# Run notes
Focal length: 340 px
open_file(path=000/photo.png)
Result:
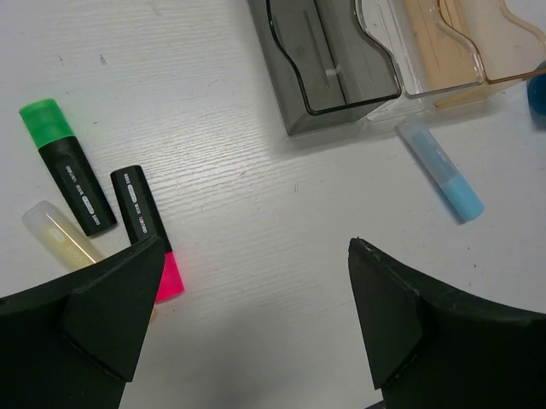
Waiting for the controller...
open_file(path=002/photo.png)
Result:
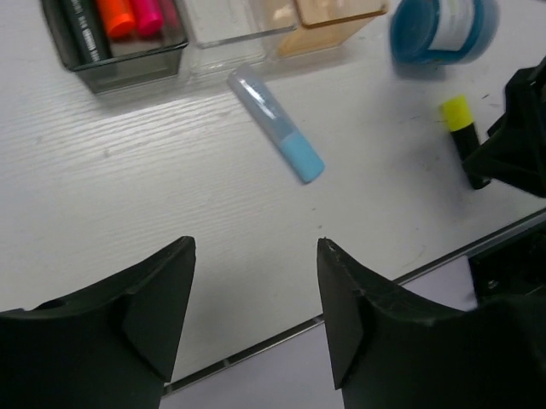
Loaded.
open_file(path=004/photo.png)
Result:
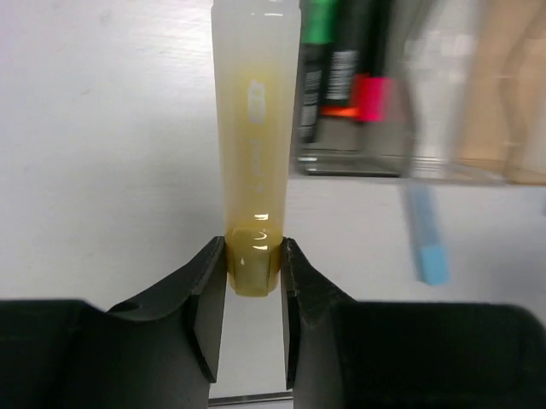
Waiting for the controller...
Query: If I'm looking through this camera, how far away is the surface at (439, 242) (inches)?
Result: 12.5 in
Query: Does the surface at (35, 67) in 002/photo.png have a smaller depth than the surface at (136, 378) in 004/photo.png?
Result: no
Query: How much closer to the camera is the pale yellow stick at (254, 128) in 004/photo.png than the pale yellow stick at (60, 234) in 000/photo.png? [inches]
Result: 5.3 in
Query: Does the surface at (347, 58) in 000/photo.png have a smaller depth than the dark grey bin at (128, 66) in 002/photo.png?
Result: no
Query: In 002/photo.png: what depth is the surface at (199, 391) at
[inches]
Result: 11.6 in
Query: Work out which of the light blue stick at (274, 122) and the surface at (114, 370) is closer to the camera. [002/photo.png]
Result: the surface at (114, 370)
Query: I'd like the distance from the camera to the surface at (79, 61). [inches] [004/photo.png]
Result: 9.5 in
